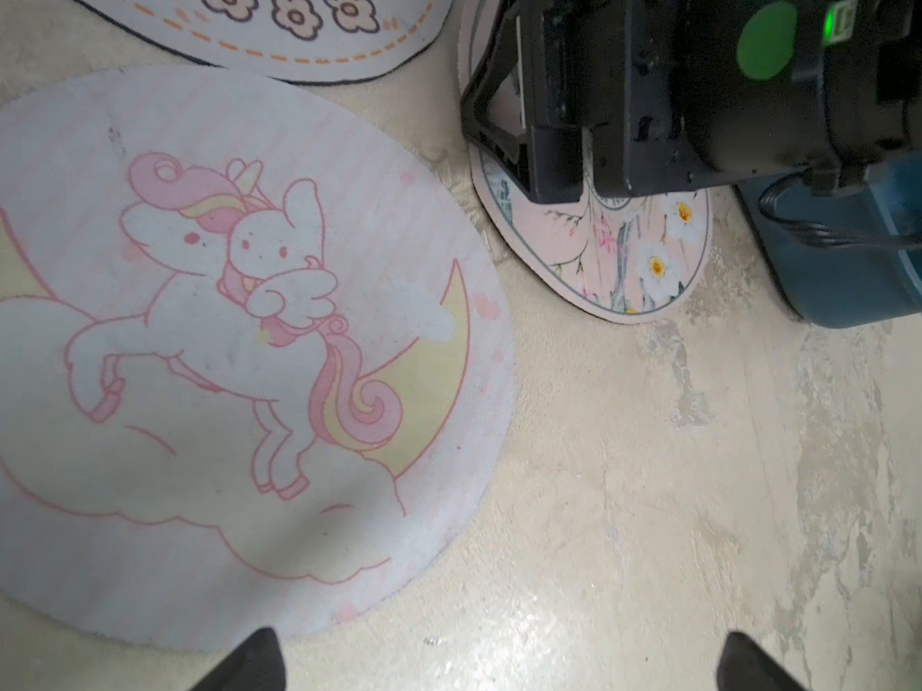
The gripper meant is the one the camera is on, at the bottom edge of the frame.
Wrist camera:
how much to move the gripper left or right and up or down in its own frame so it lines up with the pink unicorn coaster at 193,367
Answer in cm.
9.5 to the left, then 3.1 up

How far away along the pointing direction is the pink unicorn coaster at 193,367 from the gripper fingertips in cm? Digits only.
6.6

